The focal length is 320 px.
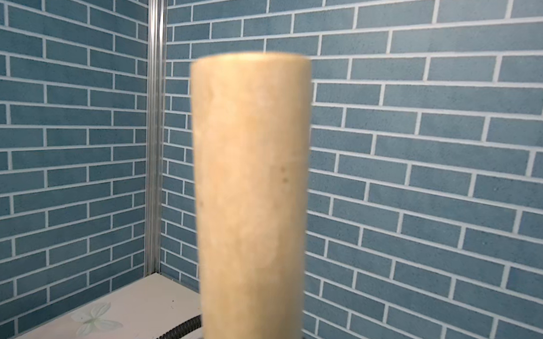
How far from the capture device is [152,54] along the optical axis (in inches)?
32.30

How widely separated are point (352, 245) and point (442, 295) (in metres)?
0.160

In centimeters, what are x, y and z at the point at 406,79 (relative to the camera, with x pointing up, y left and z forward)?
(14.2, -22.6, 56.7)

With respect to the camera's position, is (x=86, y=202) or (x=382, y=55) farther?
(x=86, y=202)

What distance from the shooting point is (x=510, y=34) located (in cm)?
49.8

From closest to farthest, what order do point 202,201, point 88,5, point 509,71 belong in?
point 202,201, point 509,71, point 88,5

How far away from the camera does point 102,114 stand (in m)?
0.732

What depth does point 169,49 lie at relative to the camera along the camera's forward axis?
0.824 metres

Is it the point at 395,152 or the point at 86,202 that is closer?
the point at 395,152

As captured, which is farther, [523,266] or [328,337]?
[328,337]

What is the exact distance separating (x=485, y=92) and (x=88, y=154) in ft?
2.570

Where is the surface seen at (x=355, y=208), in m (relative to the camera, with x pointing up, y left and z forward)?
(-0.070, -0.156, 0.629)

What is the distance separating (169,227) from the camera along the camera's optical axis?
0.887 metres

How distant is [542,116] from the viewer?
49.1 cm

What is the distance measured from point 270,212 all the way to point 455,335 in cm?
64.6

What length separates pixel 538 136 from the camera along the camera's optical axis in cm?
49.5

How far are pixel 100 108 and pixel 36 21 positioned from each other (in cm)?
20.1

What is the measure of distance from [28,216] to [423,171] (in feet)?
2.508

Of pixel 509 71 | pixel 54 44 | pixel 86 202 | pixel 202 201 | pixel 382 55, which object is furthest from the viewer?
pixel 86 202

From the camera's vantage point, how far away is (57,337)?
59.5 centimetres

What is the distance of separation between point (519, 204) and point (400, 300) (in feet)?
0.780

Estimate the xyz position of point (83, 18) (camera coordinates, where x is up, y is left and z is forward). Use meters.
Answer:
(0.307, 0.412, 0.664)

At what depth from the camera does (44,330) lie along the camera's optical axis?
608mm
